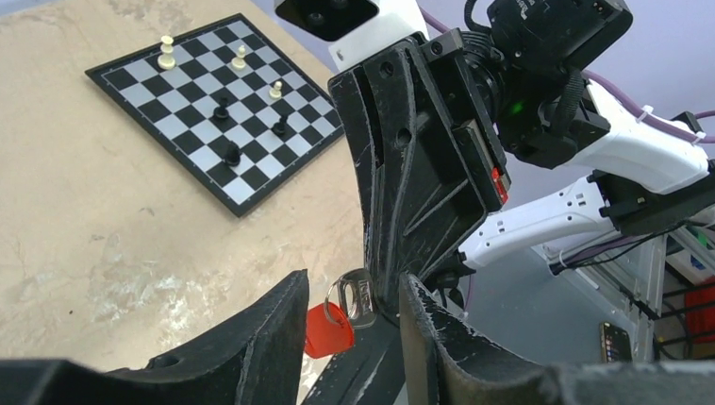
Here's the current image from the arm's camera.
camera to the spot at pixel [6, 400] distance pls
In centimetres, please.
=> around 3.2 centimetres
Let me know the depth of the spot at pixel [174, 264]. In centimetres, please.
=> around 56.0 centimetres
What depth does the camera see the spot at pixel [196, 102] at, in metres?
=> around 0.674 metres
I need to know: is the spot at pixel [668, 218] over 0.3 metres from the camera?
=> yes
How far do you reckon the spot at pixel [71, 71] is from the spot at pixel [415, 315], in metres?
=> around 0.732 metres
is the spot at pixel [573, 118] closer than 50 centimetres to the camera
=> yes
